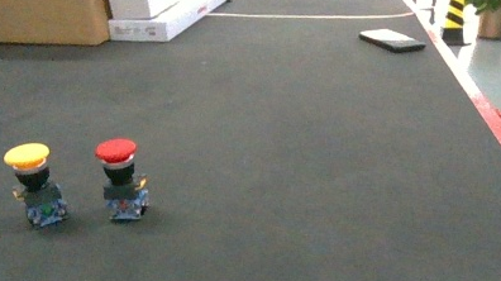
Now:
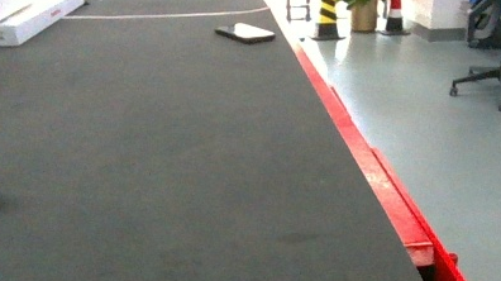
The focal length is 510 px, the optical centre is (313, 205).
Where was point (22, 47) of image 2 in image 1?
[171, 43]
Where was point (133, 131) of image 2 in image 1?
[284, 145]
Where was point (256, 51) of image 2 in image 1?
[405, 61]
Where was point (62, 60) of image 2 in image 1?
[208, 59]
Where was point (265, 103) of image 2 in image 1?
[423, 124]
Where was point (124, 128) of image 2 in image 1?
[274, 141]
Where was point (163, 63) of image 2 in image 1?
[309, 70]
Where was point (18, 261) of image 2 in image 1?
out of view
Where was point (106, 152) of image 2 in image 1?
[258, 168]
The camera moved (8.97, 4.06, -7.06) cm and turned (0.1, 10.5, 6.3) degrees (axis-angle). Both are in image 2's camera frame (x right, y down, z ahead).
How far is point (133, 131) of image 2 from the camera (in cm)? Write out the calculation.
Match in image 1: (284, 145)
Lens distortion: small
With the camera's turn undone = (284, 145) rotated by (-0.1, -10.5, -6.3) degrees = (182, 153)
Parallax in x = 182 − 133 = 49 px
Pixels from centre = 182 − 313 = -131 px
Depth = (focal length × move right − pixels from centre × move ahead) ÷ parallax = (510 × 8.97 − (-131) × (-7.06)) ÷ 49 = (4574.7 − 924.86) ÷ 49 = 3649.84 ÷ 49 = 74.5 cm
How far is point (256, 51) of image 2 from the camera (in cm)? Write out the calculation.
Match in image 1: (405, 61)
Lens distortion: small
With the camera's turn undone = (405, 61) rotated by (-0.1, -10.5, -6.3) degrees = (295, 60)
Parallax in x = 295 − 256 = 39 px
Pixels from centre = 295 − 313 = -18 px
Depth = (focal length × move right − pixels from centre × move ahead) ÷ parallax = (510 × 8.97 − (-18) × (-7.06)) ÷ 39 = (4574.7 − 127.08) ÷ 39 = 4447.62 ÷ 39 = 114.0 cm
